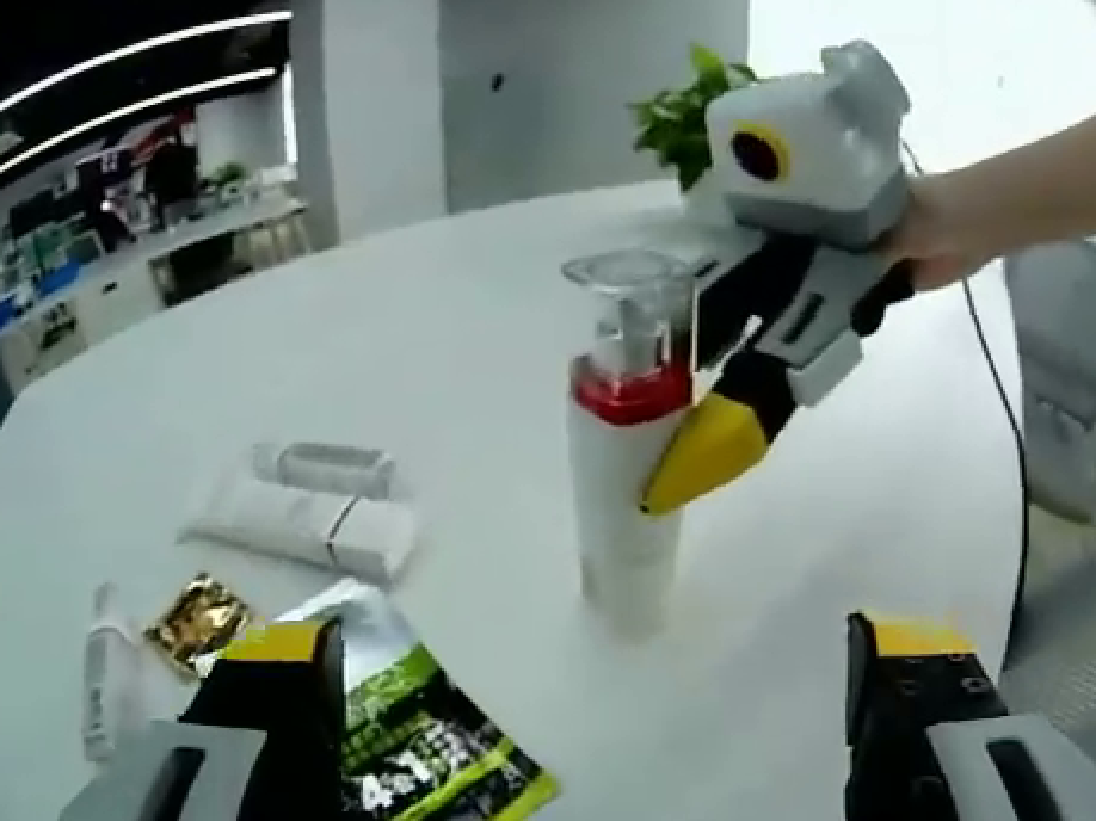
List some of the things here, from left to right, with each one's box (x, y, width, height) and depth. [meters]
gold foil packet: [146, 573, 107, 105], 0.213 m
white tube: [181, 468, 234, 114], 0.245 m
small white bottle: [251, 442, 143, 57], 0.295 m
green potted plant: [630, 43, 129, 172], 0.863 m

